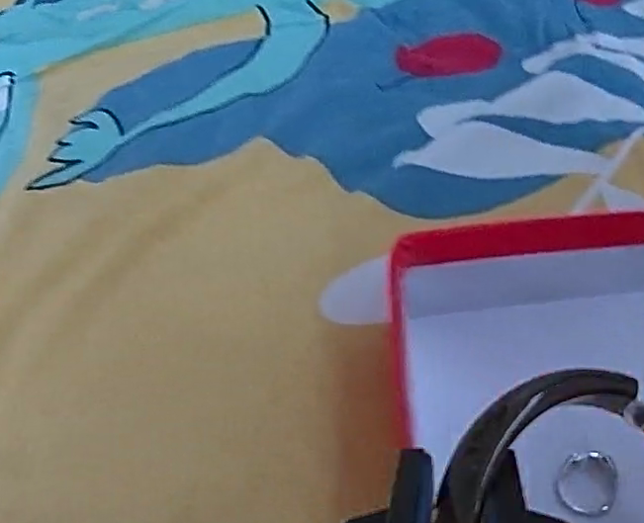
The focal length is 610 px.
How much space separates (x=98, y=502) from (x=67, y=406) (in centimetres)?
4.4

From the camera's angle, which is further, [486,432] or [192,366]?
[192,366]

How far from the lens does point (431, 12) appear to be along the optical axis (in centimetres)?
38.1

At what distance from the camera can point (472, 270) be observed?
0.198 meters

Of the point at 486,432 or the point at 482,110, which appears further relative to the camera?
the point at 482,110

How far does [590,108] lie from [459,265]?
136 millimetres

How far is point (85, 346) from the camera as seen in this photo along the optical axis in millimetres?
236

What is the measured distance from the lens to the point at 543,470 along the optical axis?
0.555 ft

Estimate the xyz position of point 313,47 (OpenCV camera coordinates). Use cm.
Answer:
(-1.0, -13.3, 36.6)

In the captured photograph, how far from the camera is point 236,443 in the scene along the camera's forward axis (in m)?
0.193

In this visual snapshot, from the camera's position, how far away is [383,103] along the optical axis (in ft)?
1.010

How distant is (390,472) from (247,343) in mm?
72

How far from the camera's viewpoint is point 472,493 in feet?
0.327

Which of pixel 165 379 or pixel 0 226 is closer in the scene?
pixel 165 379

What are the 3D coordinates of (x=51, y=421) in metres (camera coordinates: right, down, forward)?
(-0.108, 0.058, 0.216)

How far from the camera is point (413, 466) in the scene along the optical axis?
10.6cm

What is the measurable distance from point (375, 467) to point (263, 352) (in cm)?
6.0

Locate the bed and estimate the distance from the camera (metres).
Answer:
[71,385], 0.225 metres
